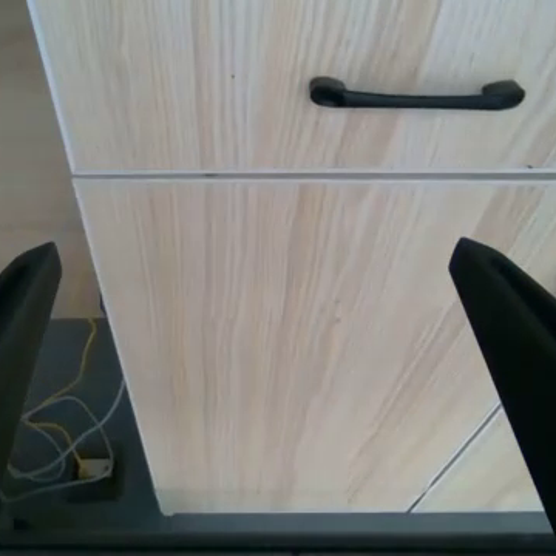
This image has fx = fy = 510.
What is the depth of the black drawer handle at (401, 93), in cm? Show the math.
Actual size ≈ 14.4 cm
Edge pixels: (309, 91), (524, 96)
Apparent size = √((524 - 309)² + (96 - 91)²) = 215 px
Distance from the camera = focal length · actual size / apparent size = 510 · 14.4 / 215 = 34.2 cm
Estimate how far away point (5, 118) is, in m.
0.874
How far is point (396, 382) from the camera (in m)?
0.612
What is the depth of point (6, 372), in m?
0.089
